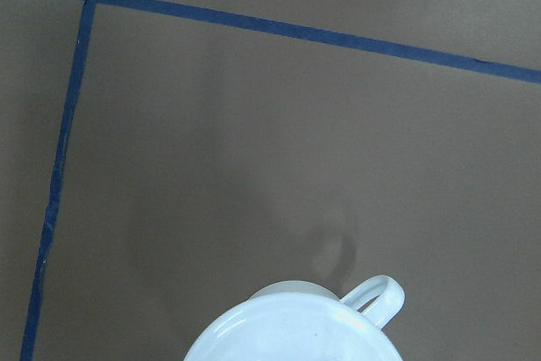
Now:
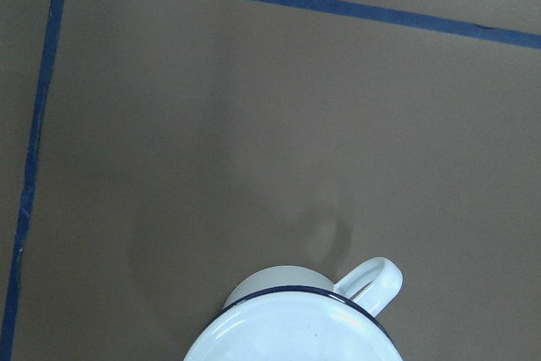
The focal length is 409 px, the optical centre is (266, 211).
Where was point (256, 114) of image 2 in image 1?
[269, 137]
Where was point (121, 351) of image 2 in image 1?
[137, 359]
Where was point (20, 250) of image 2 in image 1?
[44, 262]
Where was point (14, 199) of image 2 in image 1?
[39, 213]
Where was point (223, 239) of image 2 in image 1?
[236, 255]
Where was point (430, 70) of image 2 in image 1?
[432, 100]
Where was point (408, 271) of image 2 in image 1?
[410, 288]
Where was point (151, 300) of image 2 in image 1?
[166, 311]
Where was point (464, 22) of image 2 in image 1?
[463, 56]
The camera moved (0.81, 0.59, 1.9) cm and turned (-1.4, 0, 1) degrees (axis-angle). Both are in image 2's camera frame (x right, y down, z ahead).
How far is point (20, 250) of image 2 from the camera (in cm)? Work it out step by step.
Same point in image 1: (44, 262)
Lens distortion: small
Without the rotation = (44, 262) rotated by (1.4, 0, -1) degrees = (45, 256)
Parallax in x = 45 - 20 = 25 px
Pixels from centre = 45 - 266 = -221 px
Depth = (focal length × move right - pixels from centre × move ahead) / parallax = (409 × 0.81 - (-221) × 1.9) / 25 = (331.29 - (-419.9)) / 25 = 751.19 / 25 = 30.0 cm
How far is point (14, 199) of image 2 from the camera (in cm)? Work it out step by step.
Same point in image 1: (39, 213)
Lens distortion: small
Without the rotation = (39, 213) rotated by (1.4, 0, -1) degrees = (39, 207)
Parallax in x = 39 - 14 = 25 px
Pixels from centre = 39 - 266 = -227 px
Depth = (focal length × move right - pixels from centre × move ahead) / parallax = (409 × 0.81 - (-227) × 1.9) / 25 = (331.29 - (-431.3)) / 25 = 762.59 / 25 = 30.5 cm
